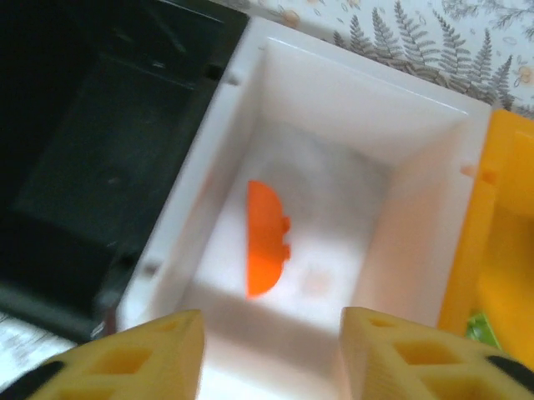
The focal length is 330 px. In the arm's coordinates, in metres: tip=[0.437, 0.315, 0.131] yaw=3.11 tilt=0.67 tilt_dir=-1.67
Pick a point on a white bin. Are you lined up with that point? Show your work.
White bin: at (418, 208)
Spot straight below the gripper: (262, 299)
Offset right in the picture ≈ 0.081 m
Offset up in the picture ≈ 0.047 m
Picture right, in the arm's axes = (cos(yaw), sin(yaw)) = (cos(3.11), sin(3.11)) = (-1.000, 0.032)
Picture up, in the arm's axes = (-sin(yaw), cos(yaw)) = (-0.032, -1.000)
Move = offset right · picture right + offset up · picture up = 0.081 · (-1.000, 0.032) + 0.047 · (-0.032, -1.000) = (-0.083, -0.044) m
Goal = tip + move = (0.437, 0.315) + (-0.083, -0.044) = (0.354, 0.271) m
Distance to move = √((-0.083)² + (-0.044)²) = 0.094 m
Lined up (within 0.02 m)? 0.094 ≥ 0.02, so no
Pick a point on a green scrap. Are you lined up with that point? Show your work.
Green scrap: at (477, 326)
Spot straight below the gripper: (262, 299)
Offset right in the picture ≈ 0.126 m
Offset up in the picture ≈ -0.017 m
Picture right, in the arm's axes = (cos(yaw), sin(yaw)) = (cos(3.11), sin(3.11)) = (-1.000, 0.032)
Picture up, in the arm's axes = (-sin(yaw), cos(yaw)) = (-0.032, -1.000)
Move = offset right · picture right + offset up · picture up = 0.126 · (-1.000, 0.032) + (-0.017) · (-0.032, -1.000) = (-0.125, 0.021) m
Goal = tip + move = (0.437, 0.315) + (-0.125, 0.021) = (0.312, 0.336) m
Distance to move = √((-0.125)² + 0.021²) = 0.127 m
Lined up (within 0.02 m)? 0.127 ≥ 0.02, so no
